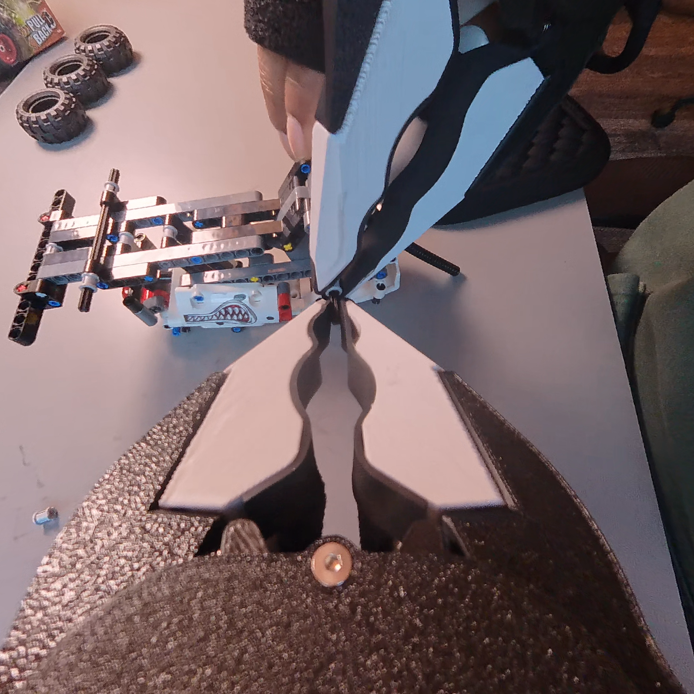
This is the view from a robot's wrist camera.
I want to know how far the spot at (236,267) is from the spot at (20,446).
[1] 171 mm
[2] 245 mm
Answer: 1
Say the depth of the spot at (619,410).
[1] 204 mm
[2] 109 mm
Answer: 1
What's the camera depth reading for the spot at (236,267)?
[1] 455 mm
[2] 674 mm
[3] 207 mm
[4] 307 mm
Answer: 3
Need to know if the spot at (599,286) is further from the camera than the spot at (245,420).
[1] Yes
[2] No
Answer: 1
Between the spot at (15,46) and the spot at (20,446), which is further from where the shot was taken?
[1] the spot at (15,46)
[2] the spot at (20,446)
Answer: 1
